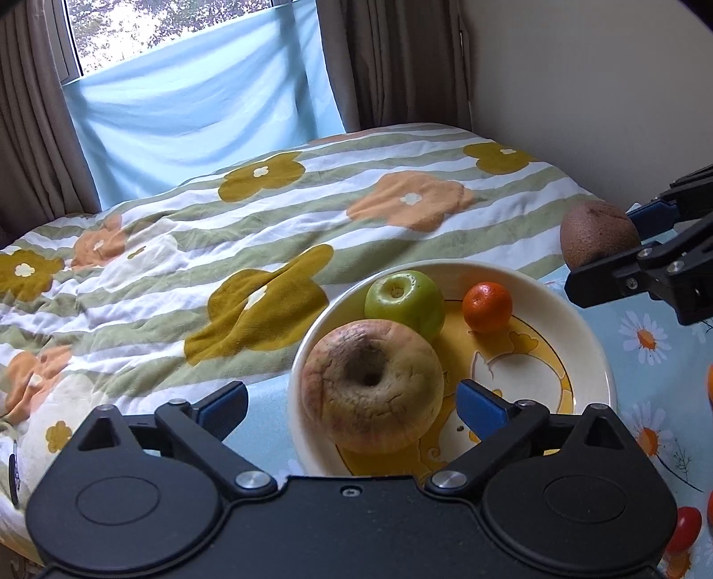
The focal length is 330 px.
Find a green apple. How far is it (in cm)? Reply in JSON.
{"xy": [403, 305], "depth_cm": 19.8}
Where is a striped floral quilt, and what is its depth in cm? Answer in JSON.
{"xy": [267, 214], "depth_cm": 76.2}
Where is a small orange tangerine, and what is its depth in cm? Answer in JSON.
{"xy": [486, 307], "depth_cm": 21.1}
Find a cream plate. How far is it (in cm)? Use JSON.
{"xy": [592, 338], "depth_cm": 17.7}
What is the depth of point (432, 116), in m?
1.222
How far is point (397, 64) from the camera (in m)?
1.058
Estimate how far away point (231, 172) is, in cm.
96.6
